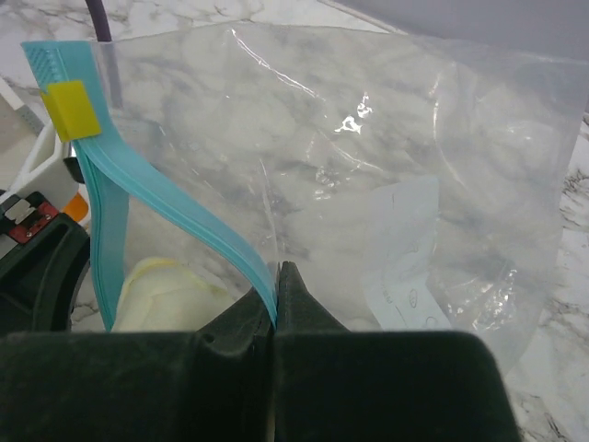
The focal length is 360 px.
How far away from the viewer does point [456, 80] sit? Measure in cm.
45.2 cm

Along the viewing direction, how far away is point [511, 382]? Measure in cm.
33.2 cm

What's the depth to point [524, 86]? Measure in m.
0.448 m

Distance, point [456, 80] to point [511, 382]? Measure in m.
0.349 m

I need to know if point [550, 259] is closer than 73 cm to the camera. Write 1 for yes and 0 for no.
1

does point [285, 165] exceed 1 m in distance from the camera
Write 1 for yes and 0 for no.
0

